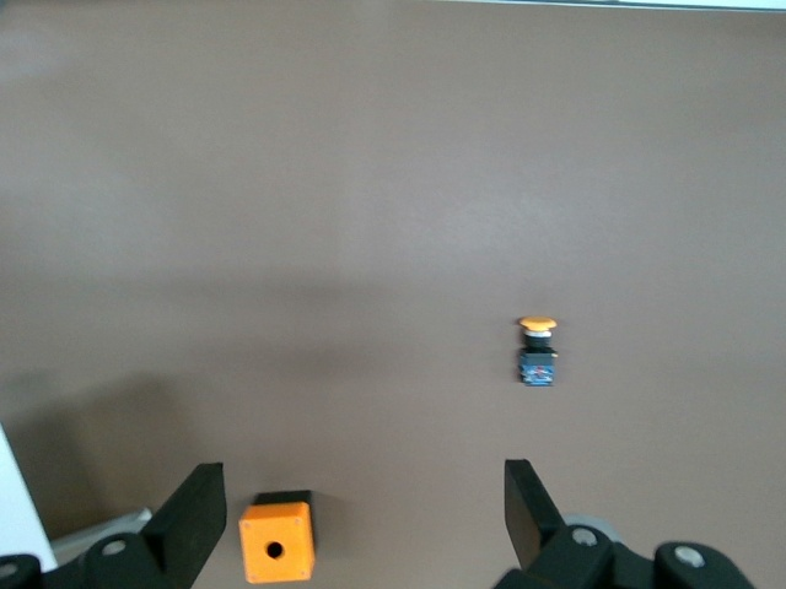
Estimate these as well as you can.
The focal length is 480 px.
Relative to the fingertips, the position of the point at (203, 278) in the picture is higher.
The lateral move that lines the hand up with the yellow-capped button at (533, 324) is 172 mm to the right.
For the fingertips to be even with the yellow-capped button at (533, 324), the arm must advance 380 mm.
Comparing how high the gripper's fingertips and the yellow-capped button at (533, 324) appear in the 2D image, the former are lower.
